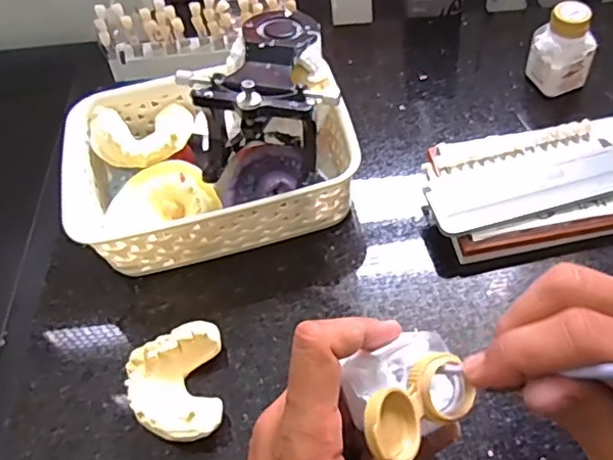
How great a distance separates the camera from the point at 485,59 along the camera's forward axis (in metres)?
0.523

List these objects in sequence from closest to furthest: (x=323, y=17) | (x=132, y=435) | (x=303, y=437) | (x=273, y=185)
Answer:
(x=303, y=437) → (x=132, y=435) → (x=273, y=185) → (x=323, y=17)

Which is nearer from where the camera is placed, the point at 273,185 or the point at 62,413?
the point at 62,413

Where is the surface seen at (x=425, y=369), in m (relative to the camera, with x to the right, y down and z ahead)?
(0.053, 0.061, 0.258)

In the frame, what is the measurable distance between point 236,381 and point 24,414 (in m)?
0.129

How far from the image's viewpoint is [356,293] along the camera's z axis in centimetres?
40.5

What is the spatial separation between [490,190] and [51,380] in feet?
1.038

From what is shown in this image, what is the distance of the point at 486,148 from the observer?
1.399 feet

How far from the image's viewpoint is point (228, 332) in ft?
1.326

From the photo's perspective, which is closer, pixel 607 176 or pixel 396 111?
pixel 607 176

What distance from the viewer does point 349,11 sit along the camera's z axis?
57.4 cm

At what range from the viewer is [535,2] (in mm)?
587

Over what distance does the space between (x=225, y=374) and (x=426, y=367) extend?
0.553 ft

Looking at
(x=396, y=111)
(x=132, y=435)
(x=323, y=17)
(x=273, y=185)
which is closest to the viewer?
(x=132, y=435)

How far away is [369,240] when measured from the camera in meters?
0.432

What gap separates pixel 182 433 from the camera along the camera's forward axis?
1.149 feet

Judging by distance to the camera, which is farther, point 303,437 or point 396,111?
point 396,111

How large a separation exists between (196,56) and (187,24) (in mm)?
29

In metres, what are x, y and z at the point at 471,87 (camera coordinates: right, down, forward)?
(0.147, -0.127, 0.503)

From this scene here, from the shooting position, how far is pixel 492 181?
0.414m

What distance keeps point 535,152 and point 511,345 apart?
25.3 centimetres

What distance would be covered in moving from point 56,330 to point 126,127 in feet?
0.506

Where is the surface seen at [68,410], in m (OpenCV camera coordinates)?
(-0.143, 0.109, 0.387)
